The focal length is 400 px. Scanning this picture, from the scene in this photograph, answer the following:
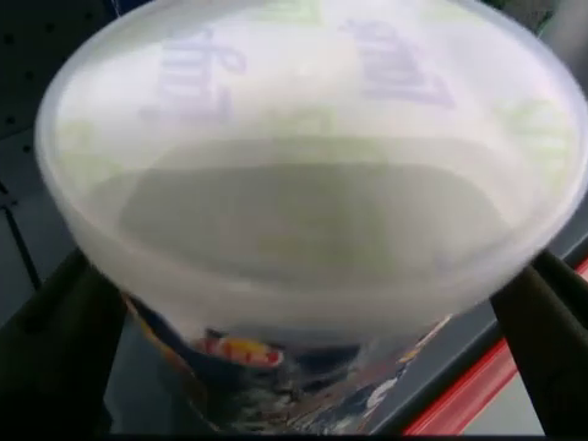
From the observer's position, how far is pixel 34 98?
272 mm

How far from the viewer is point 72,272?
8.7 cm

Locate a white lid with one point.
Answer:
(303, 184)

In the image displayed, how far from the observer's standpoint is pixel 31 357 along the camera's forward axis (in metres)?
0.07

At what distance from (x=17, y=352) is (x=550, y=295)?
108 millimetres

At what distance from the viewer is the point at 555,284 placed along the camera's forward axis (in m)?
0.09

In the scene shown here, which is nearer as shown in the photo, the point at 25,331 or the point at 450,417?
the point at 25,331

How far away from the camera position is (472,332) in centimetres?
24.9

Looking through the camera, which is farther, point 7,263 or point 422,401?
point 7,263

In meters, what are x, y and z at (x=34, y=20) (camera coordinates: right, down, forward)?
(-0.162, -0.125, 0.245)

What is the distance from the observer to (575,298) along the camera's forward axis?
3.51 inches

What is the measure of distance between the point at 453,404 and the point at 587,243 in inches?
6.71

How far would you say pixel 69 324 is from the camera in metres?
0.08

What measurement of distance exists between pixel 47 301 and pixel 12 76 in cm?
24.8

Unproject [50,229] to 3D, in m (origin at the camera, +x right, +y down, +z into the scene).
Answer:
(-0.180, 0.007, 0.289)

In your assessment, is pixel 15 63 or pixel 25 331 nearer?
pixel 25 331

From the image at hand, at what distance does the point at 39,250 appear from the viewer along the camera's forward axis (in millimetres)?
277

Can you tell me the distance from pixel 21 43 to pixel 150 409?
238 mm
